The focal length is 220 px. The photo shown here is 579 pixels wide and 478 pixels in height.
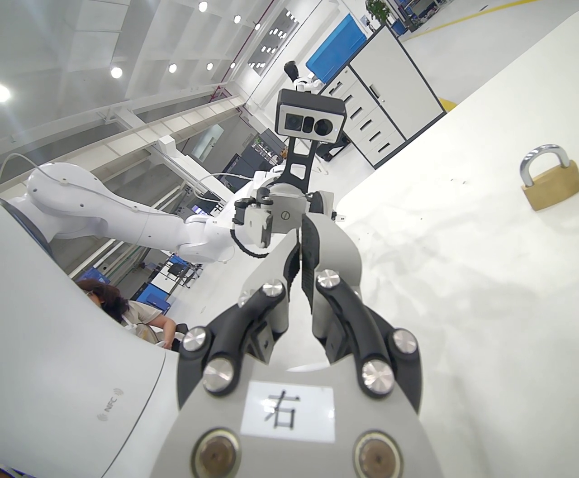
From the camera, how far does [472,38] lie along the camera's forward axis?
2269 millimetres

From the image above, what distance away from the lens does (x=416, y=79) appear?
1.579m

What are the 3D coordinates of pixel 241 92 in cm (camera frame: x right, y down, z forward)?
(-151.8, -389.4, 607.8)

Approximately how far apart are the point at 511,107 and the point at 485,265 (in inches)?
10.89

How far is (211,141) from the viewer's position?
5785mm

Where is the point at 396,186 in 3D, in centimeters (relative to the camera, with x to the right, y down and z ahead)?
(20.2, -8.3, 42.9)

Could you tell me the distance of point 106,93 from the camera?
3.168 meters

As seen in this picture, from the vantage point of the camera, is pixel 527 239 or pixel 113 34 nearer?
pixel 527 239

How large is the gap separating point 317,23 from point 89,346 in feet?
23.078

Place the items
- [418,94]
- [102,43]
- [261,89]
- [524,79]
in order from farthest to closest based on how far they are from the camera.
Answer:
[261,89] > [102,43] > [418,94] > [524,79]

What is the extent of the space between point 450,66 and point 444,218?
3.081m

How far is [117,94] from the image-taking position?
3.378 m

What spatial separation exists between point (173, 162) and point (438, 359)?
4.883m

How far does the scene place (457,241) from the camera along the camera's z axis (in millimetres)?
252

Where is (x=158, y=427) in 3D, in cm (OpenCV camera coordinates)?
(-18.2, 26.6, 26.3)

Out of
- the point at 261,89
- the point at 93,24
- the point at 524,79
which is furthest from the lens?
the point at 261,89

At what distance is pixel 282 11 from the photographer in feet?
16.355

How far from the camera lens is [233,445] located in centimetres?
4.5

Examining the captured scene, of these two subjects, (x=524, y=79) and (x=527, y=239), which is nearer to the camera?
(x=527, y=239)

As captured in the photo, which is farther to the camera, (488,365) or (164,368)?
(164,368)

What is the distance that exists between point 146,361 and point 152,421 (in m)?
0.083

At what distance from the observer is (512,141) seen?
271mm

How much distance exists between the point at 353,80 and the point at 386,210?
5.534 ft
